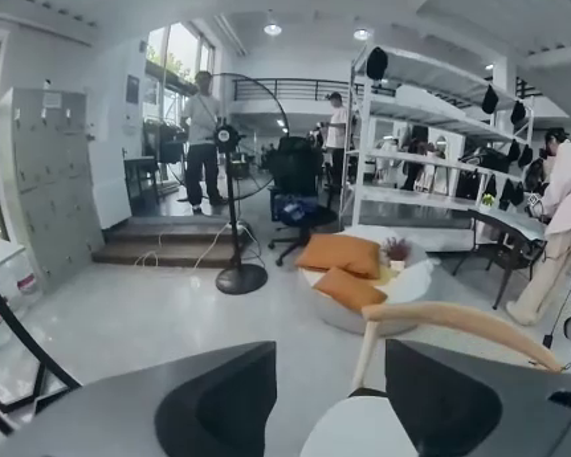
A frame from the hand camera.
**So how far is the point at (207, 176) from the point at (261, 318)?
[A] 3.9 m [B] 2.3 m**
[B] 2.3 m

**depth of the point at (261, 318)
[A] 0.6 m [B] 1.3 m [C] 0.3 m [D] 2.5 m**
[B] 1.3 m

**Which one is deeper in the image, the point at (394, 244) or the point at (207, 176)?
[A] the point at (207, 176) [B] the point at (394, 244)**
[A] the point at (207, 176)

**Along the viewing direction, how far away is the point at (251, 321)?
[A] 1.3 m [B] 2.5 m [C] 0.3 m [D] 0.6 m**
[A] 1.3 m

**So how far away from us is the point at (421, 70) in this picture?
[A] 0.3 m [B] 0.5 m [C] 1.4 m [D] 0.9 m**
[C] 1.4 m

